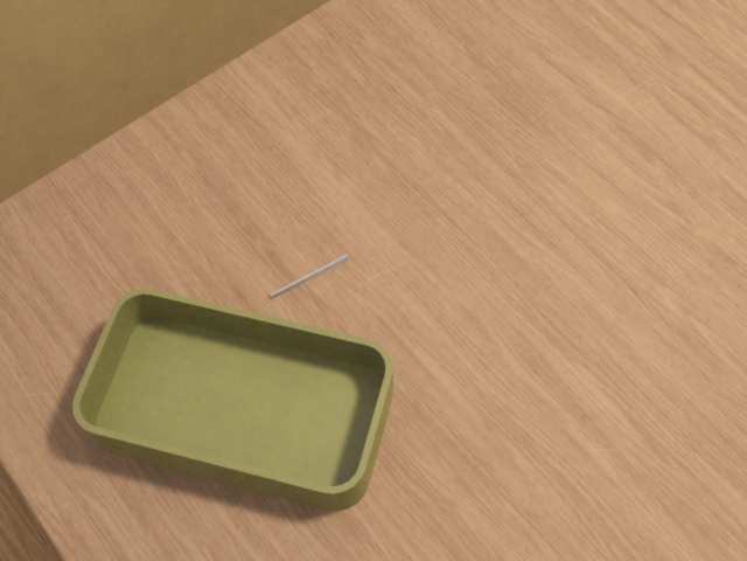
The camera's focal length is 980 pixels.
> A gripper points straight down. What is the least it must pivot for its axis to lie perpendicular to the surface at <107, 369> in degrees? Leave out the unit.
90
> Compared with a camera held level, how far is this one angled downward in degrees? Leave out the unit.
62
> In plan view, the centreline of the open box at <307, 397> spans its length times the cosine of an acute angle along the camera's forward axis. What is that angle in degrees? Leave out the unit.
71
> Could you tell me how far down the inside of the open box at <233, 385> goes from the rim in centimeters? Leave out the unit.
4.6
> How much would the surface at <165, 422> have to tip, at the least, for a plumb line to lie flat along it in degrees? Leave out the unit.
90
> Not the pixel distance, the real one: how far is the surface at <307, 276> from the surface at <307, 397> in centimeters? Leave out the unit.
12.0
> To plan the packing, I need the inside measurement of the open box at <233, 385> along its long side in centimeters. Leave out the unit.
23.7
